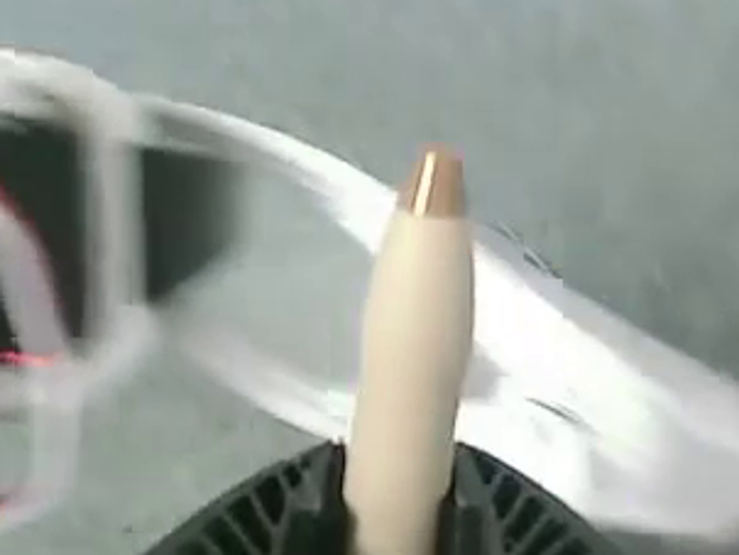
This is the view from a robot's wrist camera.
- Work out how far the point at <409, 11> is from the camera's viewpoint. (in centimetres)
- Looks like 48.7 cm.
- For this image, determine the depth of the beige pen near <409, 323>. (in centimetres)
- About 11.3 cm from the camera.
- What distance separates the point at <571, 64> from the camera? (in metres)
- 0.457 m.
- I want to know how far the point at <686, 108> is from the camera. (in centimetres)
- I'd estimate 43.6 cm.
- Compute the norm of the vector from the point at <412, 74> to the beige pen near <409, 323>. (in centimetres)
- Roughly 36.8 cm.
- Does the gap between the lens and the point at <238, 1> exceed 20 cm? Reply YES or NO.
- YES
